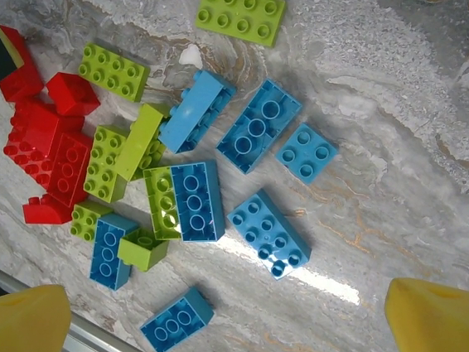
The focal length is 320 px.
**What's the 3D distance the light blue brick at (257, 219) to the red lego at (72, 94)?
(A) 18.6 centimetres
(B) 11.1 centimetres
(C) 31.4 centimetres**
(A)

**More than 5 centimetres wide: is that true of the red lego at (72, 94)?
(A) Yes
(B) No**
(B)

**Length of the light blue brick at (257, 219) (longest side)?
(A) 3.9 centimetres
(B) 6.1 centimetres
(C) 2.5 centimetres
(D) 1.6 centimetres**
(B)

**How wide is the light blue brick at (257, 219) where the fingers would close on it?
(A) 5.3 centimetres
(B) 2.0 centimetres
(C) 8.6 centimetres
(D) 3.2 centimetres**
(D)

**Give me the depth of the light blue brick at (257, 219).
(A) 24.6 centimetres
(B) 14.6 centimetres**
(A)

